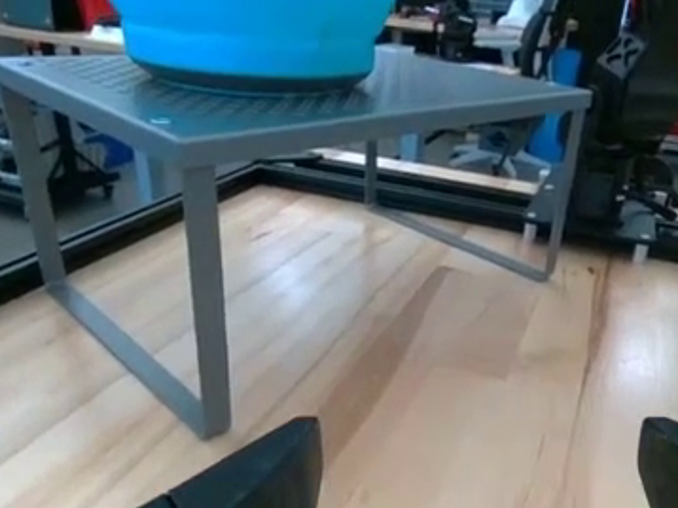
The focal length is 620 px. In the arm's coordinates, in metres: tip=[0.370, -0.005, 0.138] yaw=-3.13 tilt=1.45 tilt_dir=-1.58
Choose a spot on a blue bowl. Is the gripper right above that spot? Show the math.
Blue bowl: pixel (254, 44)
Where the gripper would land: below the picture
Error right in the picture: about -0.103 m
Error up in the picture: about 0.243 m
Picture right, in the arm's axes = (cos(yaw), sin(yaw)) = (cos(-3.13), sin(-3.13)) = (-1.000, -0.012)
Picture up, in the arm's axes = (-sin(yaw), cos(yaw)) = (0.012, -1.000)
Move = error right * picture right + error up * picture up = -0.103 * (-1.000, -0.012) + 0.243 * (0.012, -1.000) = (0.106, -0.242) m
New position = tip + move = (0.370, -0.005) + (0.106, -0.242) = (0.476, -0.247) m
Distance to move = sqrt(0.106^2 + (-0.242)^2) = 0.264 m
Lined up (within 0.02 m)? 0.264 >= 0.02, so no
